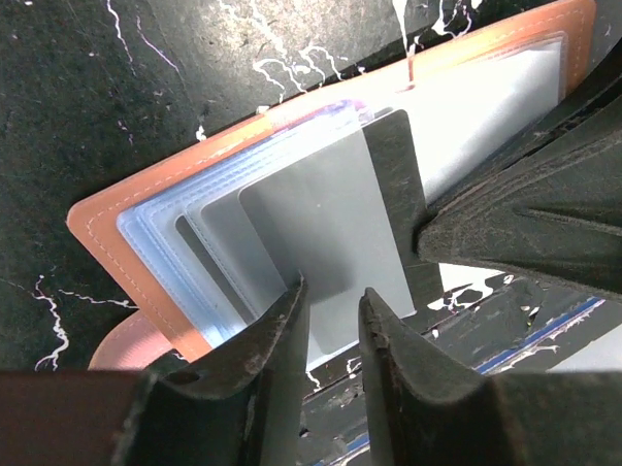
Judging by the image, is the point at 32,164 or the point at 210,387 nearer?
the point at 210,387

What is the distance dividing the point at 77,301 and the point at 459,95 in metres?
0.130

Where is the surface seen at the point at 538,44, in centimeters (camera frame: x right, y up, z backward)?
(7.4, 6.1, -13.9)

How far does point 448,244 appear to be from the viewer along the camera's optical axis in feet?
0.480

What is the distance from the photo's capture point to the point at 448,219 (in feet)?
0.464

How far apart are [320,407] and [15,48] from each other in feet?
0.622

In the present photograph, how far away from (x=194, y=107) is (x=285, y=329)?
6.1 centimetres

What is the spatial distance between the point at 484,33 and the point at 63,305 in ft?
0.486

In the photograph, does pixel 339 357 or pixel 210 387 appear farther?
pixel 339 357

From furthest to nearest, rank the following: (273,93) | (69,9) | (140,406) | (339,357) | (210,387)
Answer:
1. (339,357)
2. (273,93)
3. (69,9)
4. (210,387)
5. (140,406)

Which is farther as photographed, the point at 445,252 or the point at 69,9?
the point at 445,252

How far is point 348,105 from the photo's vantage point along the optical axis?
12.6 centimetres

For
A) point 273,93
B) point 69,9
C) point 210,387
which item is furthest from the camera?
point 273,93

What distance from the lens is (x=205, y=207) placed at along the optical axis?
125mm

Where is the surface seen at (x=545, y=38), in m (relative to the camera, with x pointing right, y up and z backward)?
(0.076, 0.063, -0.140)

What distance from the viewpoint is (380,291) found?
166 millimetres

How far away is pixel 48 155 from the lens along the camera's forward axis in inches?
4.27

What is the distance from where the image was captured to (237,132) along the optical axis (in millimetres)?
120

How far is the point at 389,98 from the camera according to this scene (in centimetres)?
12.8

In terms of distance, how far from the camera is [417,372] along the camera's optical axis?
0.074m

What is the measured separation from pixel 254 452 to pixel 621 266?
0.421 ft

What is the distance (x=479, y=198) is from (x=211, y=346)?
0.331 ft

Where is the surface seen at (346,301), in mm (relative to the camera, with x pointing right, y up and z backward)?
(13, -25, -163)
